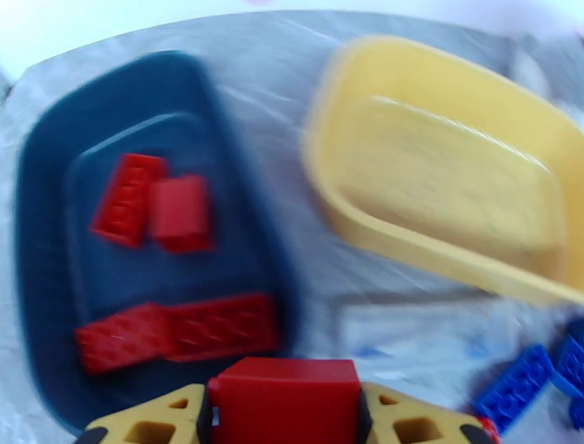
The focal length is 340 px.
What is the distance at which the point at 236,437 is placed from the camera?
7.0cm

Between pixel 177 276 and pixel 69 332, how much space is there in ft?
0.290

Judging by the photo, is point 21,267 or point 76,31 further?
point 76,31

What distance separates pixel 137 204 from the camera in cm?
21.6

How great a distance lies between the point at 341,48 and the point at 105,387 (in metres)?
0.359

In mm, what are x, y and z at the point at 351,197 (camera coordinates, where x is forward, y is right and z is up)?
(238, 41, 17)

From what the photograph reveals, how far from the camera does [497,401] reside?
16.6cm

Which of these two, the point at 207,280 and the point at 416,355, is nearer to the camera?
the point at 416,355

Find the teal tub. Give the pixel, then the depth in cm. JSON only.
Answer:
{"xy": [42, 221], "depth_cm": 19.7}

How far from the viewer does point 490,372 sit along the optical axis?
190 mm

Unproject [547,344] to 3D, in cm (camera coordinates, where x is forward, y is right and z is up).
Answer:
(19.4, 20.2, -9.4)

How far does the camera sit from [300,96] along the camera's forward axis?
0.281m

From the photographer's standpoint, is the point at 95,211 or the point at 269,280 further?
the point at 95,211

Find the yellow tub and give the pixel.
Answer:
[326, 148]

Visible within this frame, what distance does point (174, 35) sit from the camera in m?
0.328

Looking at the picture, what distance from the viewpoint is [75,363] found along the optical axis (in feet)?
0.561

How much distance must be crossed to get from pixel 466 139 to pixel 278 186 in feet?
0.551

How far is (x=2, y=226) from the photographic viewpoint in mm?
236

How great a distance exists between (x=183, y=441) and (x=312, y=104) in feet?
0.876
